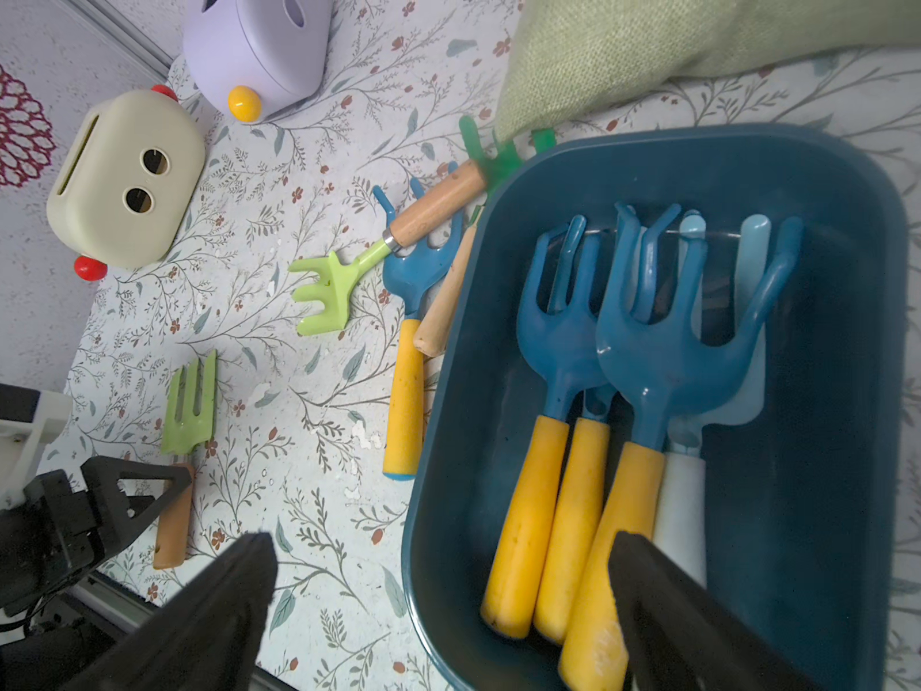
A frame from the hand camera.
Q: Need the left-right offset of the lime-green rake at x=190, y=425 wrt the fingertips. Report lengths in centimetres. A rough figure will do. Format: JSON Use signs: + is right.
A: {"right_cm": -25}
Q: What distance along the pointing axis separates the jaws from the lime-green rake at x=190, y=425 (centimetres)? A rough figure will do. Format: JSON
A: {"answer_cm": 24}
